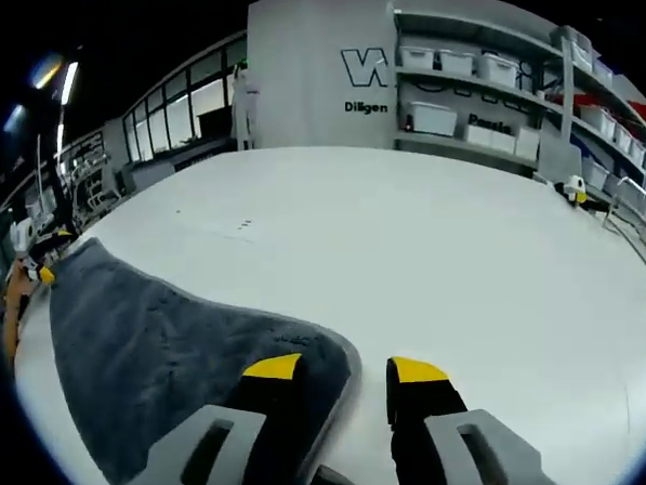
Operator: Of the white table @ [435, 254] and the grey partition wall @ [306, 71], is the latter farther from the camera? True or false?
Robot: True.
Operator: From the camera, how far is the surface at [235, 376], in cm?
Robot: 12.7 cm.
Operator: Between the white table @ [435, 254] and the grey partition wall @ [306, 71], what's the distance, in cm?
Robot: 263.1 cm.
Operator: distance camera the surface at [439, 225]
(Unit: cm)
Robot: 27.2 cm.
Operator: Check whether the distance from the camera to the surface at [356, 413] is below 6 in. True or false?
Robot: True.
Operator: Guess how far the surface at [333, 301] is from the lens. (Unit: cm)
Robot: 18.2 cm.
